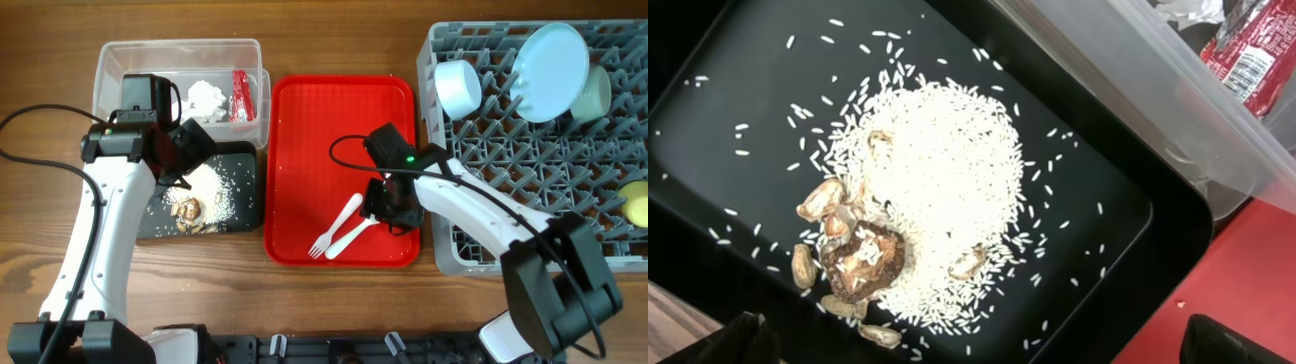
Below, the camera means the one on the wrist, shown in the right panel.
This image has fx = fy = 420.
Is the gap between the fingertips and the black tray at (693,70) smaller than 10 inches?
yes
